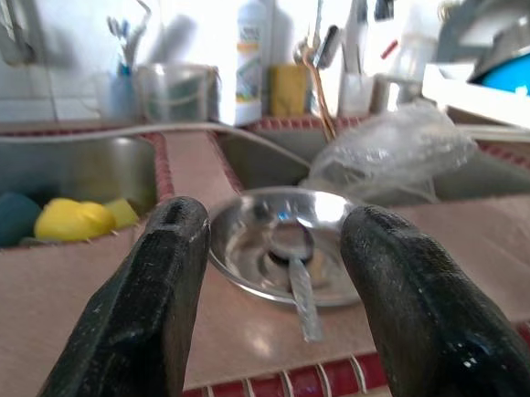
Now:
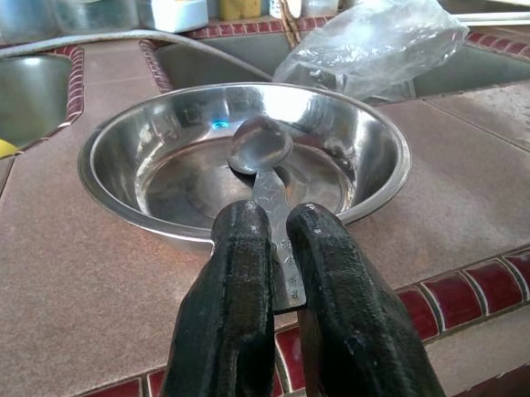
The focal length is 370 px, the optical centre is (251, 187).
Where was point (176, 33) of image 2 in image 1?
[236, 126]
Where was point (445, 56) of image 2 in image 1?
[458, 163]
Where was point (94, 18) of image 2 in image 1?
[174, 113]
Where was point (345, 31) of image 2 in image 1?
[374, 136]
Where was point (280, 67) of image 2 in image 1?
[317, 159]
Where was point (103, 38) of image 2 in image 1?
[179, 128]
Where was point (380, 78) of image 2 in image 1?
[403, 175]
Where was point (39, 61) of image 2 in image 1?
[126, 141]
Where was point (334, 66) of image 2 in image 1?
[364, 163]
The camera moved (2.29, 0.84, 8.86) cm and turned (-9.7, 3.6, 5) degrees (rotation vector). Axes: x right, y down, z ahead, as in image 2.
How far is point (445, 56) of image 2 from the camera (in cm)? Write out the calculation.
In image 1: (458, 163)
Lens distortion: small
Corrected for the turn = (458, 163) rotated by (9.7, -3.6, -5) degrees = (428, 84)
Disparity in y = 84 - 56 = 28 px
Pixels from centre = 84 - 187 = -103 px
Depth = (focal length * move down - pixels from centre * move ahead) / disparity = (370 * 0.84 - (-103) * 8.86) / 28 = (310.8 - (-912.58)) / 28 = 1223.38 / 28 = 43.7 cm
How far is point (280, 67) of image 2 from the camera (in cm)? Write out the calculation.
In image 1: (317, 159)
Lens distortion: small
Corrected for the turn = (317, 159) rotated by (9.7, -3.6, -5) degrees = (289, 90)
Disparity in y = 90 - 67 = 23 px
Pixels from centre = 90 - 187 = -97 px
Depth = (focal length * move down - pixels from centre * move ahead) / disparity = (370 * 0.84 - (-97) * 8.86) / 23 = (310.8 - (-859.42)) / 23 = 1170.22 / 23 = 50.9 cm
